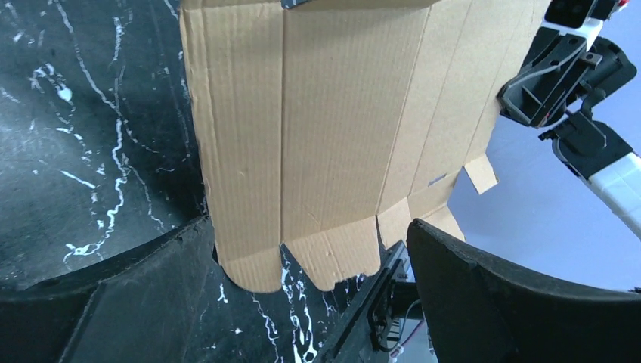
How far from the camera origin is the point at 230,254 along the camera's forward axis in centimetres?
23.4

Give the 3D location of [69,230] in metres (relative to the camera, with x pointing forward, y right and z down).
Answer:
(0.162, -0.123, 0.023)

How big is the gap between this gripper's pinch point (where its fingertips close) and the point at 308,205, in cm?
9.3

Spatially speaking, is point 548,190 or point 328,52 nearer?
point 328,52

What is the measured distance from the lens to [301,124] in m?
0.19

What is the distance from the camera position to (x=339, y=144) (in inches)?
8.71

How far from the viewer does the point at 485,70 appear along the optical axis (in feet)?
0.93

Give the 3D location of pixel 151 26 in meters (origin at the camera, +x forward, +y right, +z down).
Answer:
(0.214, -0.108, -0.104)

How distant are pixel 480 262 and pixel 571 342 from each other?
35mm

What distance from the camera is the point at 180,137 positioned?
0.740 feet

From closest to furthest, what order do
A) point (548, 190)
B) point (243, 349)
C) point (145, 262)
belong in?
point (145, 262) → point (243, 349) → point (548, 190)

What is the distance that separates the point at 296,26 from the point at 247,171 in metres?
0.08

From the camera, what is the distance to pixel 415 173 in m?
0.30

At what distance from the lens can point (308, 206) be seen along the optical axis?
0.801 feet

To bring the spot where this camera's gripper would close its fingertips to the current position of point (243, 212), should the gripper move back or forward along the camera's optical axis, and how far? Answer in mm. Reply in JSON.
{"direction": "forward", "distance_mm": 64}

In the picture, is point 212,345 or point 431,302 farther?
point 212,345

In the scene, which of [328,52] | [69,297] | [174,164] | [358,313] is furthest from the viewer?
[358,313]

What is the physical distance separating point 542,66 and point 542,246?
1.717ft

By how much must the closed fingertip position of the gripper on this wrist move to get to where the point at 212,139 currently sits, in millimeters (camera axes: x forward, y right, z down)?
(19, -51, -41)

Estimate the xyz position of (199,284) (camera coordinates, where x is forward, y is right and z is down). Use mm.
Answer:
(129, -46, 40)

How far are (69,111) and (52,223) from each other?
0.189 ft

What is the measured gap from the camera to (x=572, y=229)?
67.8 cm

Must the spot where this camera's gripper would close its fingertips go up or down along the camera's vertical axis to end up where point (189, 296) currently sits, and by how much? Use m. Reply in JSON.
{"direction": "down", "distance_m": 0.023}

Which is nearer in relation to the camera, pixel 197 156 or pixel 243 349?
pixel 197 156

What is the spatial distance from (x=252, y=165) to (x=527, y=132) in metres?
0.68

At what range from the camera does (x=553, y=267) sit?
2.335ft
